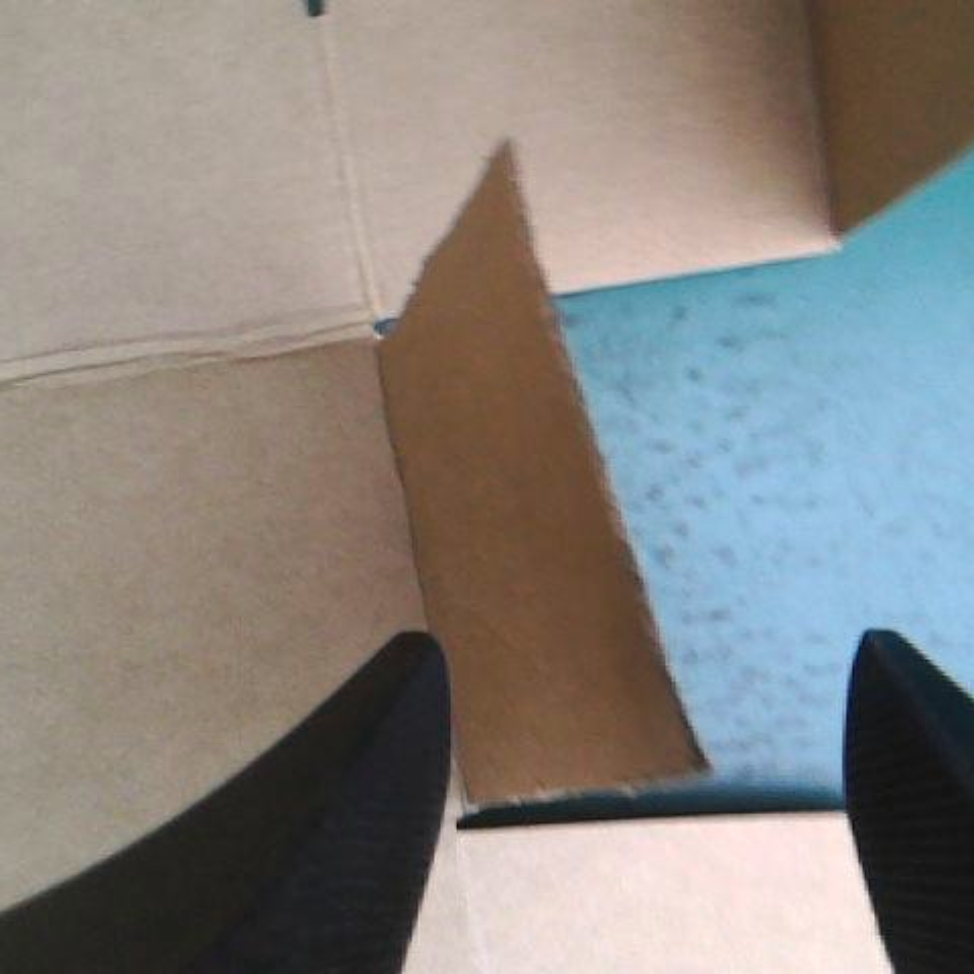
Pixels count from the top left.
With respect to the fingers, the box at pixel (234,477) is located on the left.
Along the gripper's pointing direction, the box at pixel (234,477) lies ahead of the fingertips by 3.0 in.
